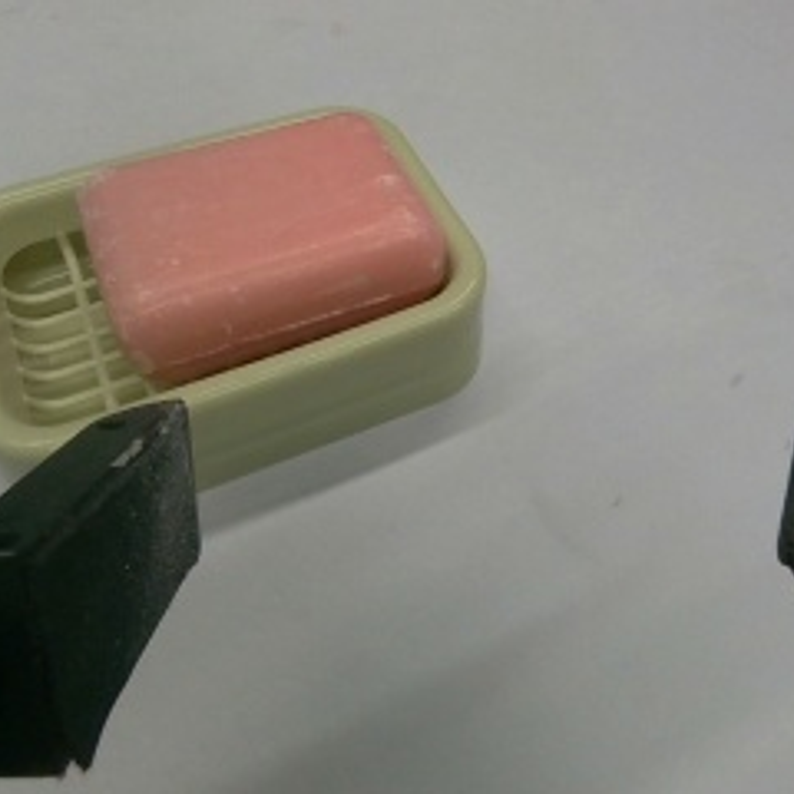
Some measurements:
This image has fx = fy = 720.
[request] To tow the soap dish @ (41,368) closer to the centre of the photo, which side of it should the rope be tied to, right or left?
[reply] right
[request] What sign is the pink soap bar @ (266,236)'s horizontal offset from centre if leftward counts as positive, negative or positive?
[reply] positive
[request] Pulling the soap dish @ (41,368) to centre it in the picture: is the leading edge its left or right side?
[reply] right
[request] Moving the pink soap bar @ (266,236) which way, right or left, would make it more off-centre in the picture?
[reply] left
